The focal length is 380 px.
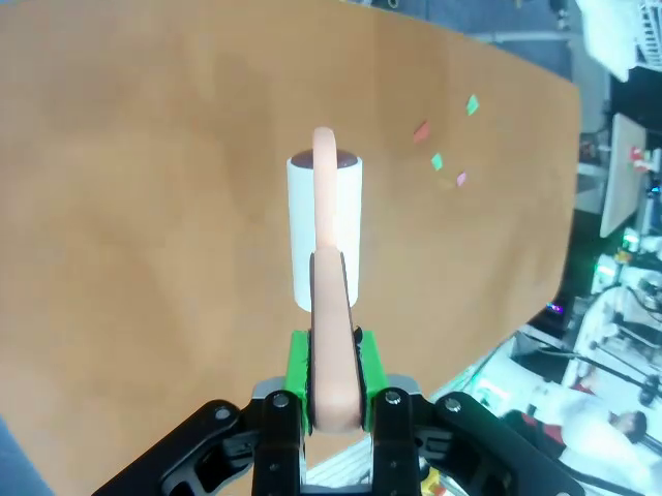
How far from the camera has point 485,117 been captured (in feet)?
1.680

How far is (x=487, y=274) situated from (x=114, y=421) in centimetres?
60.8

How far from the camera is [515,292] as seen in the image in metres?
0.735

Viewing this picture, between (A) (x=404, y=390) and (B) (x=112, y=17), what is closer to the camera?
(A) (x=404, y=390)

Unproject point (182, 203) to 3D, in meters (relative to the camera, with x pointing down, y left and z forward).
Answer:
(-0.043, 0.124, 0.297)

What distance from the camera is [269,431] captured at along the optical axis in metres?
0.088

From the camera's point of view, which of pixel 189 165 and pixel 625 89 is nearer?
pixel 189 165

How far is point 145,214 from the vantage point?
11.00 inches

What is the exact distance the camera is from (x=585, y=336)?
1.732m

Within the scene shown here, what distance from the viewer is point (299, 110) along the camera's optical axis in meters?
0.336

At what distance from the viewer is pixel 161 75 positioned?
0.255 meters

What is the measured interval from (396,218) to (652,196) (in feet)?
13.184

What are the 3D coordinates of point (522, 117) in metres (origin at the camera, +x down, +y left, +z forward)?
(-0.247, -0.348, 0.584)

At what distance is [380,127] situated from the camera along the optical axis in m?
0.398

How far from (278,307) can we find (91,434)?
240mm

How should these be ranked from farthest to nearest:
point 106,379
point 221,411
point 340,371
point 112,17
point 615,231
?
point 615,231 > point 106,379 > point 112,17 > point 340,371 > point 221,411

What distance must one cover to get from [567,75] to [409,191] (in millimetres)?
3225
